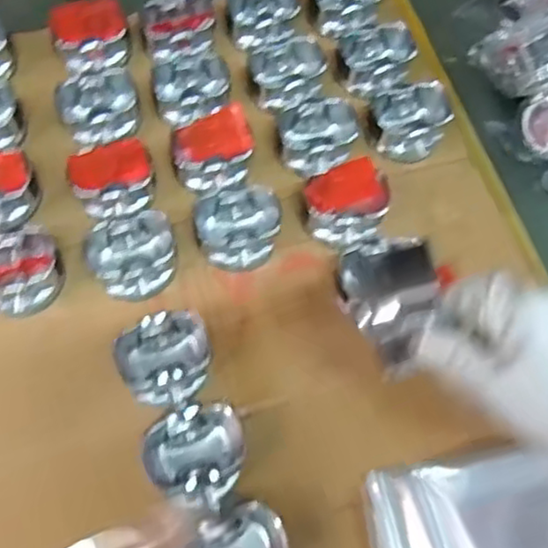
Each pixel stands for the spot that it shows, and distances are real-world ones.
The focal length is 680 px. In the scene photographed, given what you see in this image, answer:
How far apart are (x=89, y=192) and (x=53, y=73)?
0.161 metres

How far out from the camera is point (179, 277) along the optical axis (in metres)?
0.558

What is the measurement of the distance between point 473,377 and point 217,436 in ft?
0.707

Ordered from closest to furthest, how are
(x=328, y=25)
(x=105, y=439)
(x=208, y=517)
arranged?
(x=208, y=517)
(x=105, y=439)
(x=328, y=25)

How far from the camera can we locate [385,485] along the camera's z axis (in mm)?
501

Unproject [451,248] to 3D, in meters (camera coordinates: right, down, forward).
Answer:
(0.154, -0.024, 0.599)

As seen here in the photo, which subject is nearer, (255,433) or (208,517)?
(208,517)

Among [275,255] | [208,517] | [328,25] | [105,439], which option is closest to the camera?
[208,517]

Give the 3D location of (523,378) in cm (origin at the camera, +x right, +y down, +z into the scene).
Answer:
(12.1, 5.0, 34.2)

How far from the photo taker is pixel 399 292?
1.231ft

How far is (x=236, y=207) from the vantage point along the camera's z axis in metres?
0.563

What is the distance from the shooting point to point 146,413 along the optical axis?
530mm

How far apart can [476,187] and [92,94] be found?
0.357 metres

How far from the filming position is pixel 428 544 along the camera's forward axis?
49.1 centimetres

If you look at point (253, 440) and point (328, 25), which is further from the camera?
point (328, 25)

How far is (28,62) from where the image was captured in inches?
24.30

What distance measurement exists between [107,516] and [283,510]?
0.127 m

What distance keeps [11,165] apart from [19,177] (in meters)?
0.012

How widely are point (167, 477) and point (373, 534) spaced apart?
0.490 ft

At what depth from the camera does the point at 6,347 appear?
53.3cm

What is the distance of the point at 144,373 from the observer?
51.3 cm

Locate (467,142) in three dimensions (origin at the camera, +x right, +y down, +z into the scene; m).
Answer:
(0.179, -0.123, 0.632)

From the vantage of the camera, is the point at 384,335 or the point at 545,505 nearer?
the point at 384,335
